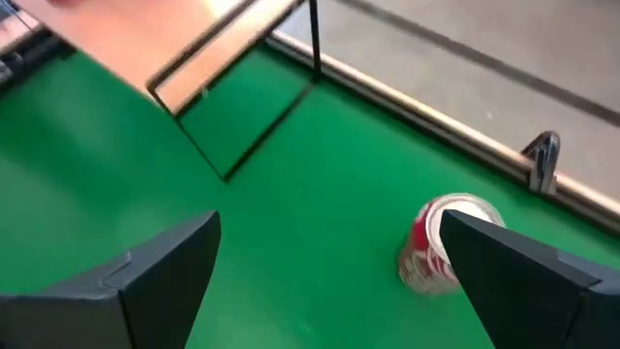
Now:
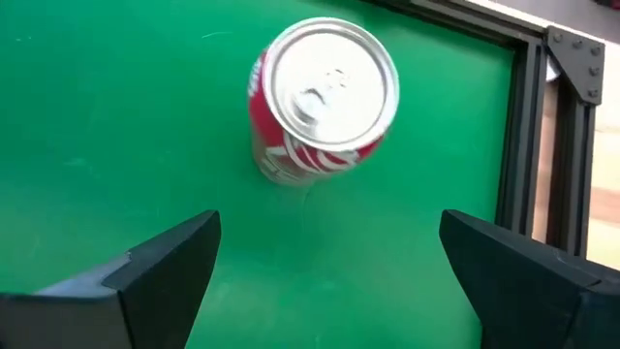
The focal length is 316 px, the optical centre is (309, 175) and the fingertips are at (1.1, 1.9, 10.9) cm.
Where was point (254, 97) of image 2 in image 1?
[418, 222]
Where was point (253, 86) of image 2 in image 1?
[419, 216]
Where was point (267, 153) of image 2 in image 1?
[413, 255]
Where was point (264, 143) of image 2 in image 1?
[414, 248]
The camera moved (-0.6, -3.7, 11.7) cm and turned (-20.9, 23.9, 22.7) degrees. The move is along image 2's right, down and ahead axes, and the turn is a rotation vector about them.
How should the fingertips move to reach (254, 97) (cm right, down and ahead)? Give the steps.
Same point in image 1: (418, 222)
Lens distortion: small, but there's too little parallax to triangulate reliably
Estimated depth: about 13.7 cm
Right of the camera = (x - centre x) * depth / focal length = (254 - 309) * 13.7 / 316 = -2.4 cm
Down from the camera = (y - centre y) * depth / focal length = (97 - 175) * 13.7 / 316 = -3.4 cm
Offset = (right, down, depth) - fingertips = (-2.4, -3.4, 13.7) - (1.1, 1.9, 10.9) = (-3.5, -5.3, 2.8) cm
Between the fingers? no
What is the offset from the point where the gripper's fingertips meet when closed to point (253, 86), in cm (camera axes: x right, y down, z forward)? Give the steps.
Same point in image 1: (419, 216)
Lens distortion: small, but there's too little parallax to triangulate reliably
Estimated depth: about 13.8 cm
Right of the camera = (x - centre x) * depth / focal length = (253 - 309) * 13.8 / 316 = -2.4 cm
Down from the camera = (y - centre y) * depth / focal length = (86 - 175) * 13.8 / 316 = -3.9 cm
Offset = (right, down, depth) - fingertips = (-2.4, -3.9, 13.8) - (1.1, 1.9, 10.9) = (-3.5, -5.8, 2.9) cm
Between the fingers? no
